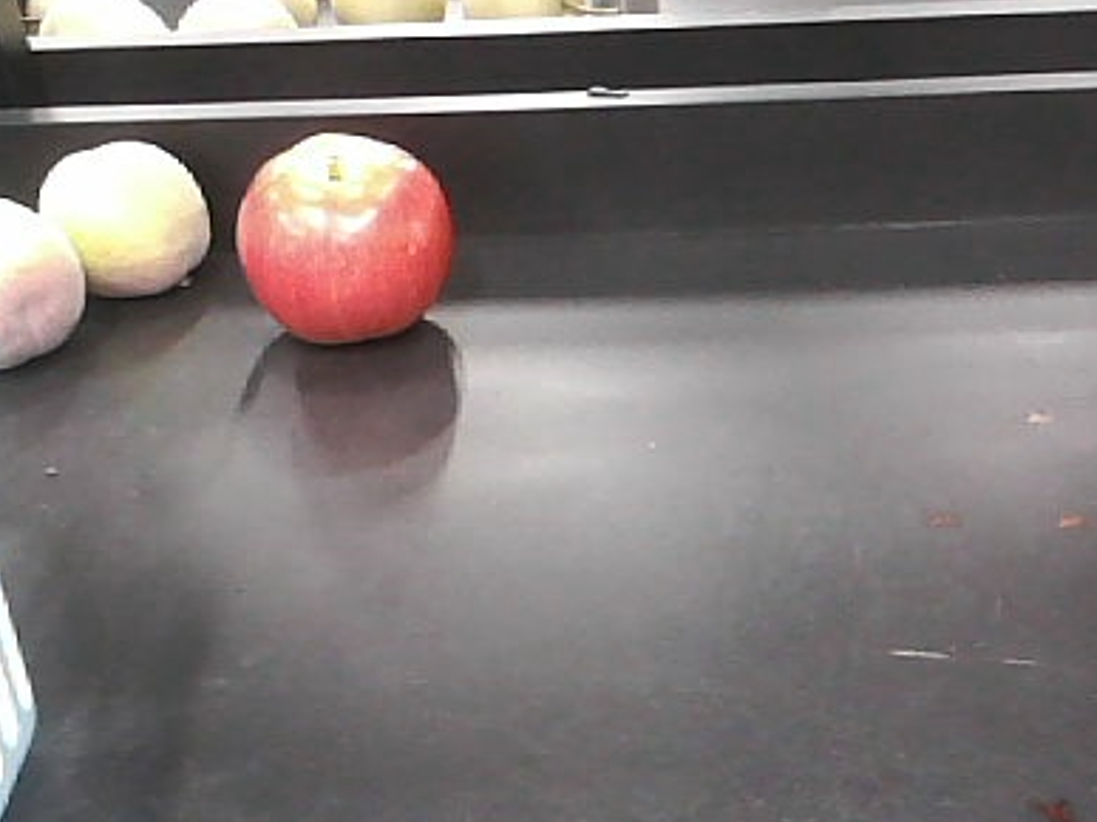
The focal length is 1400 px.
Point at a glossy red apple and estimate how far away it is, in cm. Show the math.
Position in the image: (347, 236)
Edges: (236, 238), (454, 238)
Size in the image = 454 − 236 = 218 px
Physical size ≈ 10.2 cm
Distance = focal length × physical size ÷ size in the image = 1400 × 10.2 ÷ 218 = 65.5 cm
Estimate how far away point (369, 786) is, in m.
0.449
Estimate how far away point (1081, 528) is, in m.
0.548
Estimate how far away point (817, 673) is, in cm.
48.5
